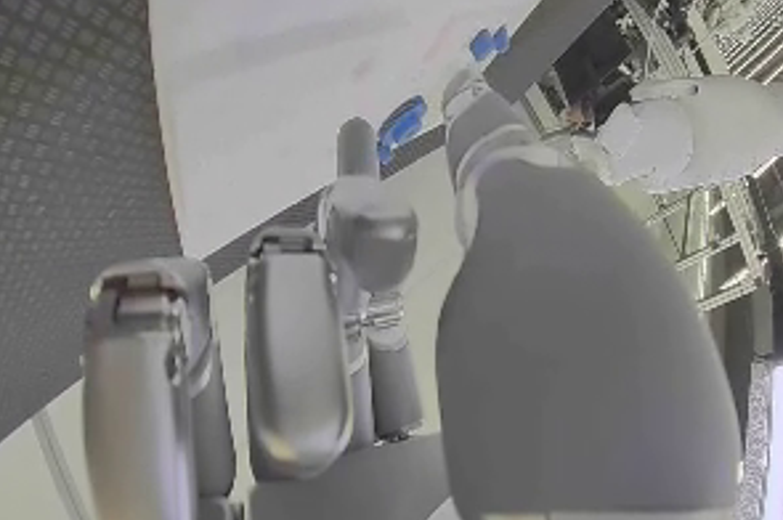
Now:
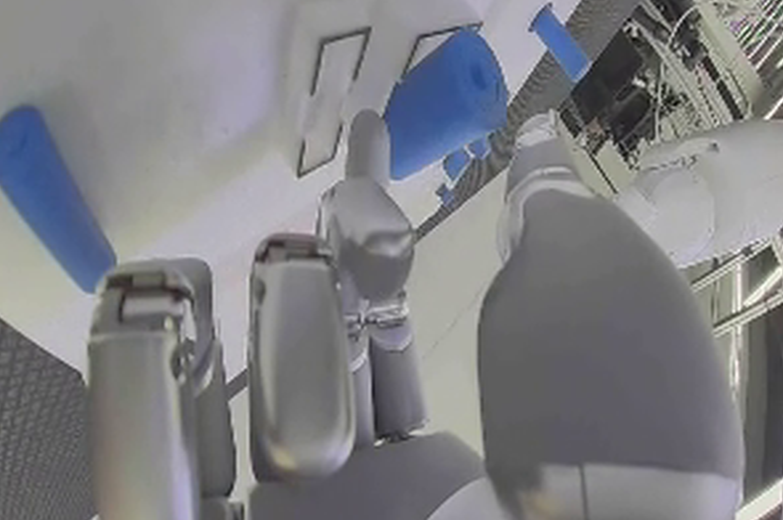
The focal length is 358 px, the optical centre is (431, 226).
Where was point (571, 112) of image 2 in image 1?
[556, 88]
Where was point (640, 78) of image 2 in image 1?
[627, 66]
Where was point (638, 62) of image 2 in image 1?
[625, 52]
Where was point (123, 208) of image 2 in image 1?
out of view
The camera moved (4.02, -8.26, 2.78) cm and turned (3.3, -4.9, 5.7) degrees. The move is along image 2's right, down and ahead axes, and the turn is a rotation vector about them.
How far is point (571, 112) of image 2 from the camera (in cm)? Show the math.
In image 1: (556, 88)
Lens distortion: too large to triangulate
Depth ≈ 174.1 cm
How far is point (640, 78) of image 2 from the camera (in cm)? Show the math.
In image 1: (627, 66)
Lens distortion: too large to triangulate
Depth ≈ 151.8 cm
